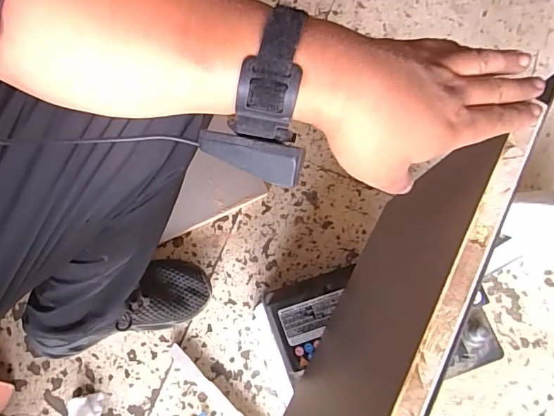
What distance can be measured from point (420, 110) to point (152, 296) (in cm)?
47.6

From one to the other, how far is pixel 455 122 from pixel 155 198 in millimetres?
259

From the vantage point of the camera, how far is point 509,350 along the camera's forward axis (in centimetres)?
75.5

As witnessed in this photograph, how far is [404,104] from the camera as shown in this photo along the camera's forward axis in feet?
0.91

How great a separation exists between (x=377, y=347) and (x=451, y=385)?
0.28m

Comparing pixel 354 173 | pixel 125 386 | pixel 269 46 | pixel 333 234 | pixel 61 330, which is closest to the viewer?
pixel 269 46

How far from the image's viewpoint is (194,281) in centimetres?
66.7

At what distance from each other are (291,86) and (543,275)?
73.0cm

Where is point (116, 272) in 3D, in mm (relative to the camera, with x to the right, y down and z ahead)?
(-192, 77, 492)

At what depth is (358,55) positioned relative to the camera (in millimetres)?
264

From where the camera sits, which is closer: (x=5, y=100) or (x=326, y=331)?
(x=5, y=100)

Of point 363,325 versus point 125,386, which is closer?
point 363,325

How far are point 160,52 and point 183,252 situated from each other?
50.0 cm

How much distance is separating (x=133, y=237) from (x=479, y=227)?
316 mm

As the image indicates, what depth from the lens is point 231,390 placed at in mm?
664

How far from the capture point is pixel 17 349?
0.62m

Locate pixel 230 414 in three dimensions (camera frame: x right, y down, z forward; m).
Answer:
(-0.073, 0.318, 0.653)

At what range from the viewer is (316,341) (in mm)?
535

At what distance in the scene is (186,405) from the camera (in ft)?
2.12

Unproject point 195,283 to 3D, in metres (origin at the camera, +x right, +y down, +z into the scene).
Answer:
(-0.129, 0.119, 0.667)

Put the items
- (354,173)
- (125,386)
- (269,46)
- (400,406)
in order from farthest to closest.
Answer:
(125,386) → (354,173) → (400,406) → (269,46)

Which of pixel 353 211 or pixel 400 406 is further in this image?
pixel 353 211

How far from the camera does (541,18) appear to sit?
990 mm
